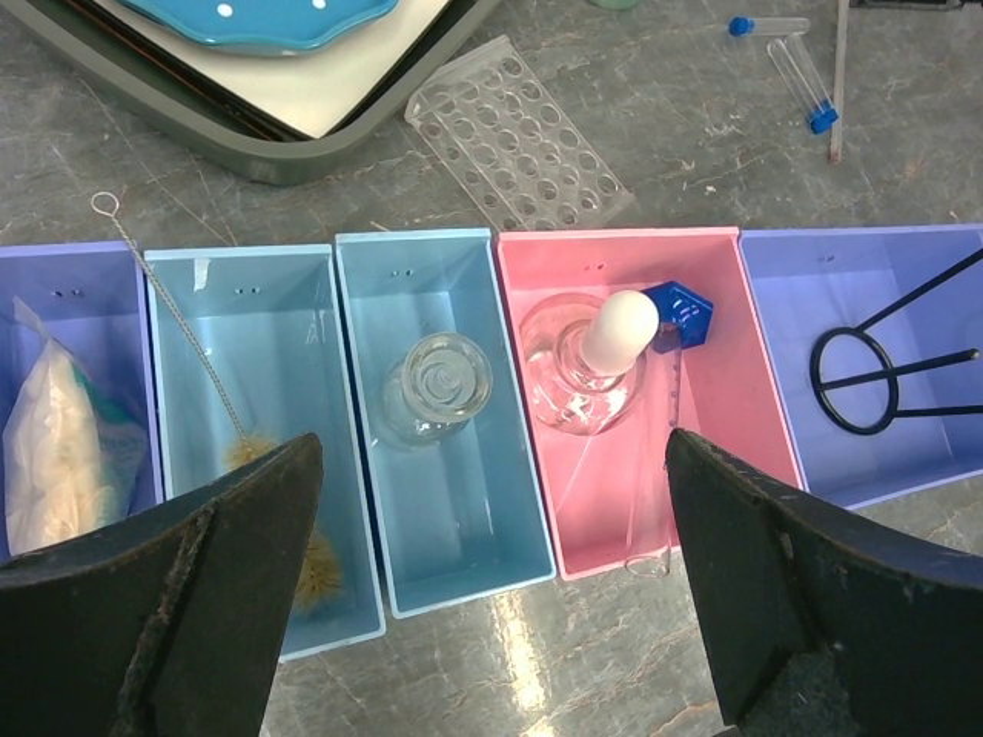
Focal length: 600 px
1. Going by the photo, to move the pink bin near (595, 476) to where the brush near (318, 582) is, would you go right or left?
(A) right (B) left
(B)
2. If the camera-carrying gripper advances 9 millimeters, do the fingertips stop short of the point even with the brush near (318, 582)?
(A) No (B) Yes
(B)
